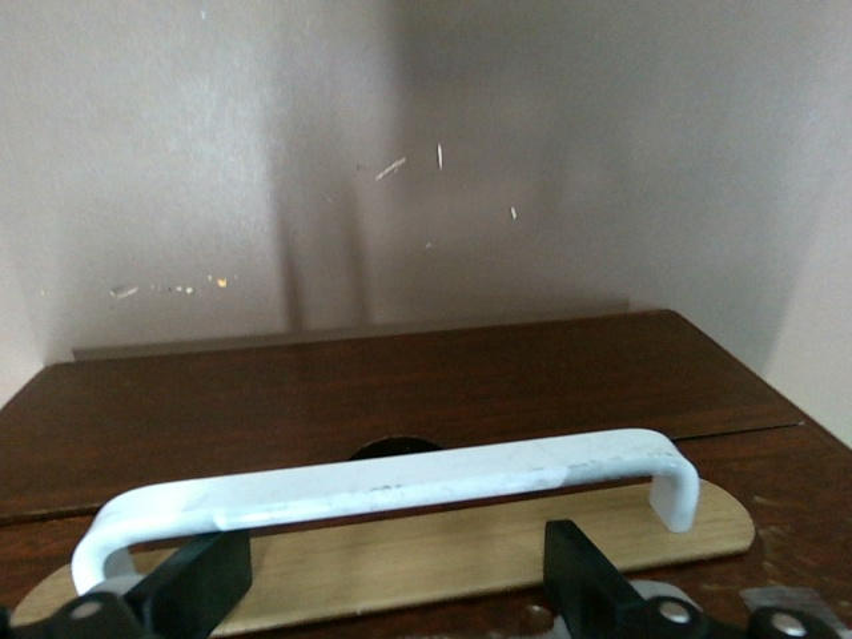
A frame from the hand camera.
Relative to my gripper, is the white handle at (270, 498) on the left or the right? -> left
